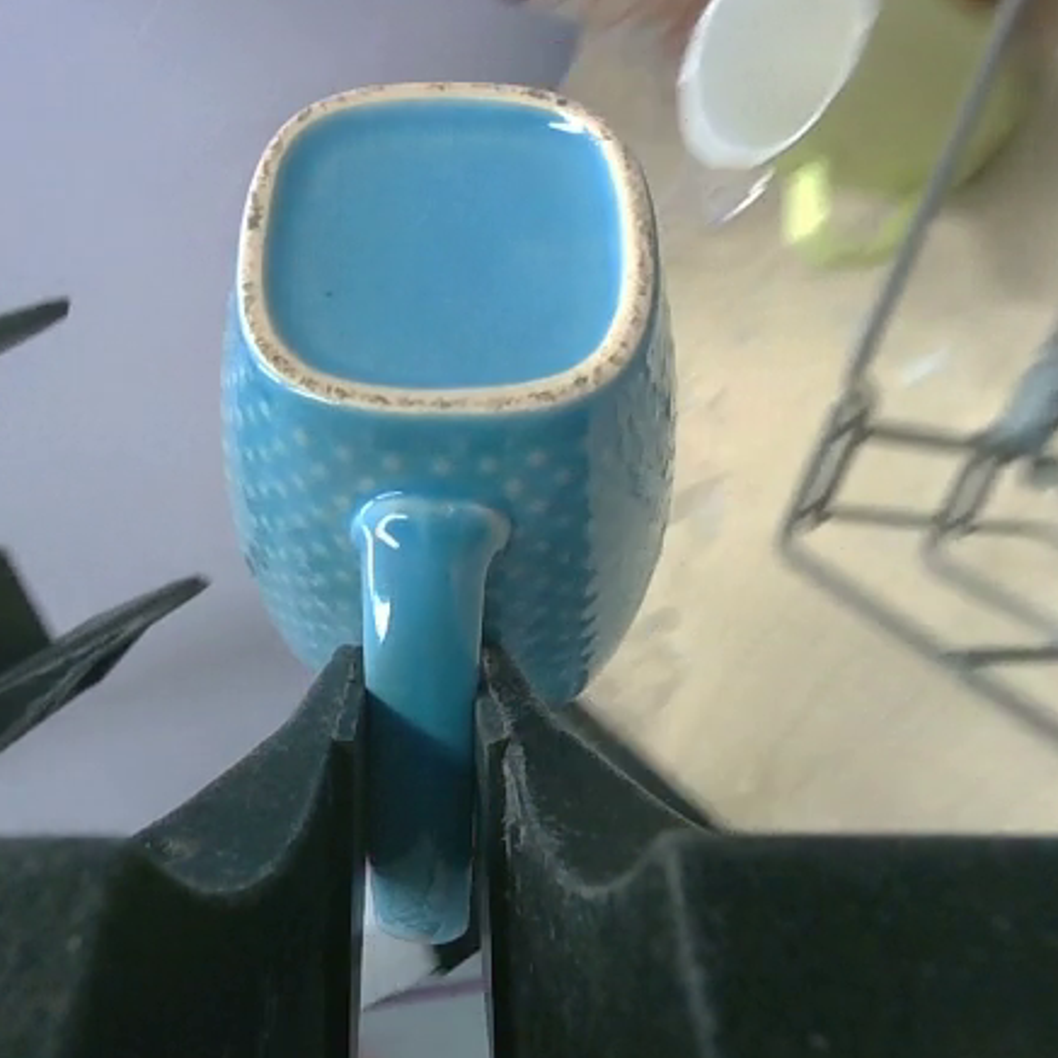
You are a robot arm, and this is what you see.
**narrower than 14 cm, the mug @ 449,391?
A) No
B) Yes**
B) Yes

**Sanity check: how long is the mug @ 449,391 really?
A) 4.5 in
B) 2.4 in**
A) 4.5 in

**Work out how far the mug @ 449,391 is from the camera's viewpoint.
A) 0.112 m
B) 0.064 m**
A) 0.112 m

